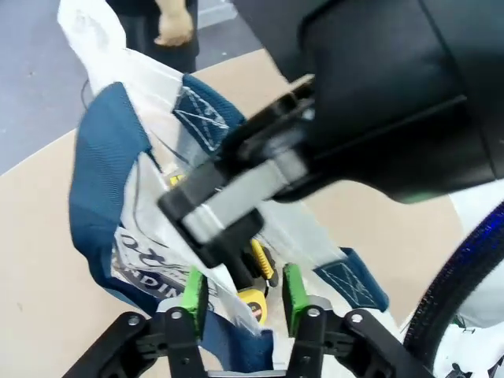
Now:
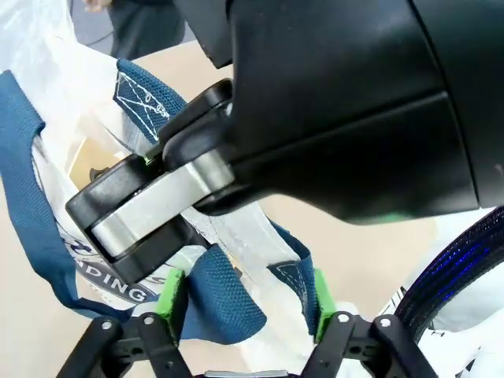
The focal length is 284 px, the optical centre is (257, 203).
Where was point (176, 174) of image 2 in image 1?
[257, 169]
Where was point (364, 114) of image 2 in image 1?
[408, 114]
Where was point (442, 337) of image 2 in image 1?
[472, 334]
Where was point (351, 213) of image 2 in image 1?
[399, 189]
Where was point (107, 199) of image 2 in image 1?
[197, 193]
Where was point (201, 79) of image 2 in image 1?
[231, 95]
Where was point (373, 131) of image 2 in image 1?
[415, 126]
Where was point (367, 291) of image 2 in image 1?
[401, 293]
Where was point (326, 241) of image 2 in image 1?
[359, 245]
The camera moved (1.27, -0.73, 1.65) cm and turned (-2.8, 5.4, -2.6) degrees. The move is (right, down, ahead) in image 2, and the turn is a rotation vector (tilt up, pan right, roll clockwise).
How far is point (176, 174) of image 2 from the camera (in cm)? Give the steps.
Match in image 1: (257, 169)
Lens distortion: small
Corrected for the turn = (257, 169) rotated by (2.8, -5.4, 2.6) degrees = (232, 154)
Disparity in x = 232 - 176 = 56 px
Pixels from centre = 232 - 257 = -25 px
Depth = (focal length × move right - pixels from centre × move ahead) / disparity = (284 × 1.27 - (-25) × 1.65) / 56 = (360.68 - (-41.25)) / 56 = 401.93 / 56 = 7.2 cm
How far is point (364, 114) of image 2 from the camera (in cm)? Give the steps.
Match in image 1: (408, 114)
Lens distortion: too large to triangulate
Depth by eye ≈ 4.1 cm
